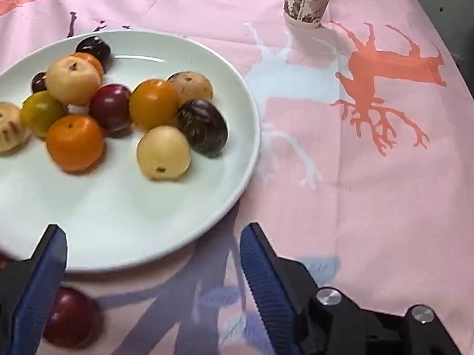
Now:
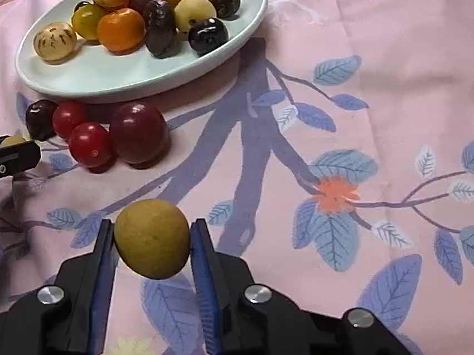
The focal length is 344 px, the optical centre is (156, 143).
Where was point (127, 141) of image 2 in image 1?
[51, 336]
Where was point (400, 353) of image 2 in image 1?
on the gripper
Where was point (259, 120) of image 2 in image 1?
[199, 327]
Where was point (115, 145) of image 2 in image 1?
hidden
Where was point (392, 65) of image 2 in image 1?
[371, 277]
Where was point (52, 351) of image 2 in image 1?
on the gripper
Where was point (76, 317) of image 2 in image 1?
on the gripper
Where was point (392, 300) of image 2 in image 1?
out of view
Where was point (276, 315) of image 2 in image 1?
on the gripper
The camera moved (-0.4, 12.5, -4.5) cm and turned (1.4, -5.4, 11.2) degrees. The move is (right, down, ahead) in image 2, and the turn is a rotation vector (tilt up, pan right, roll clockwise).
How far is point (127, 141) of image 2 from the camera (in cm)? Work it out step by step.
In image 1: (51, 336)
Lens distortion: too large to triangulate
Estimated depth ≈ 21.4 cm
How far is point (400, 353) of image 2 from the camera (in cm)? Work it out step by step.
In image 1: it moves with the camera, so can't triangulate
Estimated depth ≈ 4.8 cm
